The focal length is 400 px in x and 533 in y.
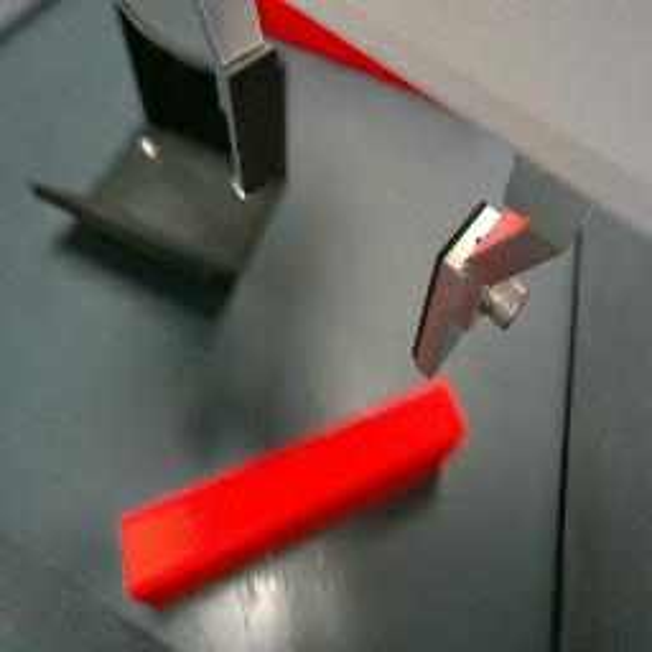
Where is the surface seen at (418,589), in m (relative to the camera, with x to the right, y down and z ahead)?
(0.048, 0.094, 0.188)

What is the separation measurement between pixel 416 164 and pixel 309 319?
0.141 meters

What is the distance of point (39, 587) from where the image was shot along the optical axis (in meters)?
0.167

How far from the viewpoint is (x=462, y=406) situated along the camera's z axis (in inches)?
9.01

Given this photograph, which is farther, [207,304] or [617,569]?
[207,304]

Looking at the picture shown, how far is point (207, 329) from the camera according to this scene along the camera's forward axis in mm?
240

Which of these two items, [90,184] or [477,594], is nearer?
[477,594]

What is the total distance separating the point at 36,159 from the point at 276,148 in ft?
0.737

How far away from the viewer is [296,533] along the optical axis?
0.598 ft

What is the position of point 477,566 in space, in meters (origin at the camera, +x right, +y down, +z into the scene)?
(0.078, 0.089, 0.193)

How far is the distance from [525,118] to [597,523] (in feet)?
0.605

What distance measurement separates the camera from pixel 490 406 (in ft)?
0.754

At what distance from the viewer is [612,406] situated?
8.19 inches

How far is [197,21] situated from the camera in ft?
1.252

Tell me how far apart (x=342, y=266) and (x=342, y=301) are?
2.2 cm

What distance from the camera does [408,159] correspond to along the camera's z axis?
31.5 centimetres

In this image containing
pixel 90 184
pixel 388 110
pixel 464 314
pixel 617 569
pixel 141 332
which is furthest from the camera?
pixel 388 110

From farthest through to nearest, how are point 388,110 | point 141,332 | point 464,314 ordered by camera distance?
point 388,110, point 141,332, point 464,314

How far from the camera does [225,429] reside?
0.215m

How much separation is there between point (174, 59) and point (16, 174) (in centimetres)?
13.5

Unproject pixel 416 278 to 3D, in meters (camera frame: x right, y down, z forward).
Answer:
(0.065, -0.024, 0.266)

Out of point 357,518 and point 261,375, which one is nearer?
point 357,518

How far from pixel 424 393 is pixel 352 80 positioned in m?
0.254
